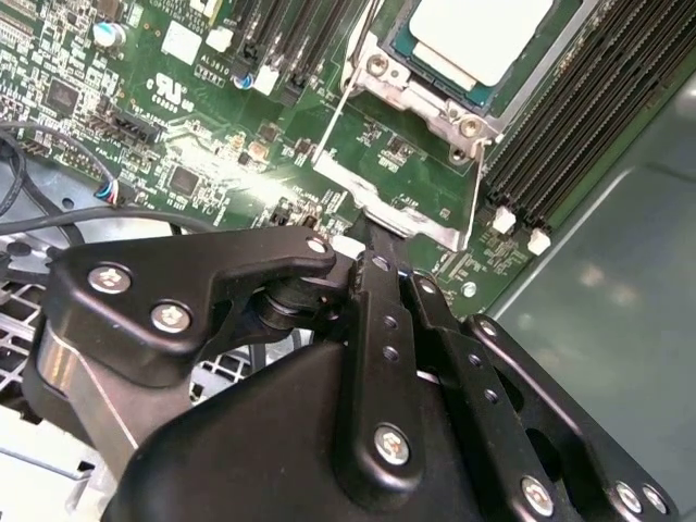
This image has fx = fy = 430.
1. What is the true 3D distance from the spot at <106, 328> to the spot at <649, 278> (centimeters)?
About 17.0 cm
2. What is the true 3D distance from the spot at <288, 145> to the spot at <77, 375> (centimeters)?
About 14.3 cm
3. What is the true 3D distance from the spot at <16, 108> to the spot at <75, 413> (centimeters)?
About 17.2 cm
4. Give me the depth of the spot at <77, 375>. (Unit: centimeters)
About 6.7 cm
